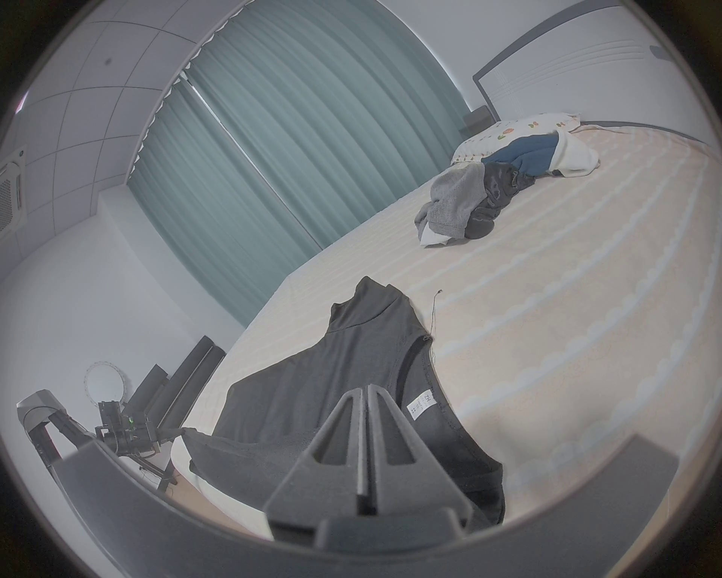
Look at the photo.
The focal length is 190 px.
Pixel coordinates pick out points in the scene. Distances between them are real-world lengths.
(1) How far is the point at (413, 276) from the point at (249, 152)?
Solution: 1.79 m.
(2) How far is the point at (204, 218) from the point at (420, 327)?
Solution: 2.34 m.
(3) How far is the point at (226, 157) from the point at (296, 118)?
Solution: 0.73 m.
